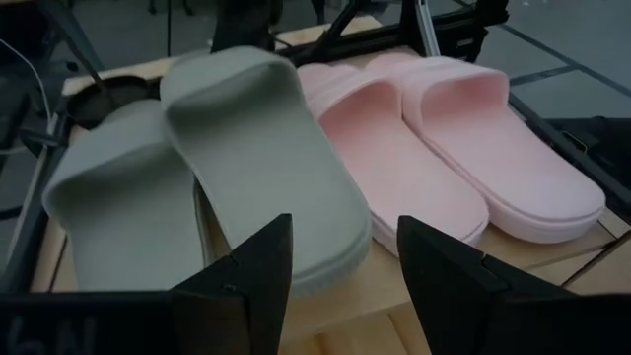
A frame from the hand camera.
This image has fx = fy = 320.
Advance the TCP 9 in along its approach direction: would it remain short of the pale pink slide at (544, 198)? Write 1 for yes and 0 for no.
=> 0
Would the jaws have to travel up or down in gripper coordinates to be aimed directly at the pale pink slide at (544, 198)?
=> down
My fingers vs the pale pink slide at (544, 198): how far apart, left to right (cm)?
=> 14.5 cm right
